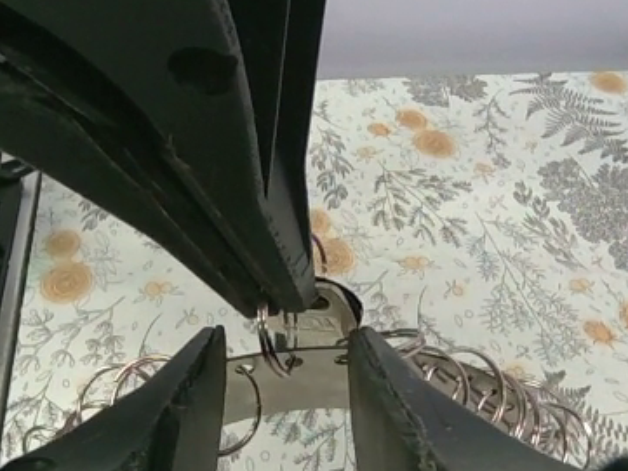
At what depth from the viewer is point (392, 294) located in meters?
0.521

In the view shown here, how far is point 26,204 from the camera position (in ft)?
1.828

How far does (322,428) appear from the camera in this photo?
439mm

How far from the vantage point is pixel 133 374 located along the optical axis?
454mm

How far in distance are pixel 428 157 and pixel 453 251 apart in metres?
0.117

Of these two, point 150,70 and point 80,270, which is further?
point 80,270

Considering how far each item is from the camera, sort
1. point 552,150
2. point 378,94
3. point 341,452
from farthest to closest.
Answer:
point 378,94, point 552,150, point 341,452

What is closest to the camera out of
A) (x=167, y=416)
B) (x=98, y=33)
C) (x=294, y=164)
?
(x=98, y=33)

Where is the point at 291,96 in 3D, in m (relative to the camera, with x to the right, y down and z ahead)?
(-0.005, -0.029, 0.141)

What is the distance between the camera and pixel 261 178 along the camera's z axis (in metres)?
0.112

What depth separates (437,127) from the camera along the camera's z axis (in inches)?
26.35

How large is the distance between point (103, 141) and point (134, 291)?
423 mm

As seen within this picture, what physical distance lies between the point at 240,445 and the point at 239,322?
10.0cm

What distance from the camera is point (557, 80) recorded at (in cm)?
74.1

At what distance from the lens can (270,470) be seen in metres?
0.416

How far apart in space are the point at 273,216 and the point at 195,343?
31 millimetres

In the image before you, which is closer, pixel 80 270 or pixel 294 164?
pixel 294 164

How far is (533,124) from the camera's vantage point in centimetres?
68.5

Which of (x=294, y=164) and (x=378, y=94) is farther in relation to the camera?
(x=378, y=94)

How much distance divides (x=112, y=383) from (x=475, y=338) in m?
0.258

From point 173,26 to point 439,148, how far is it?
1.941 feet

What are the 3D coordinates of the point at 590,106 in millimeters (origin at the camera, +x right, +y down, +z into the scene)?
(285, -133, 714)

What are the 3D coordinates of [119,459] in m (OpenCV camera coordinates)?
(-0.022, 0.026, 0.076)
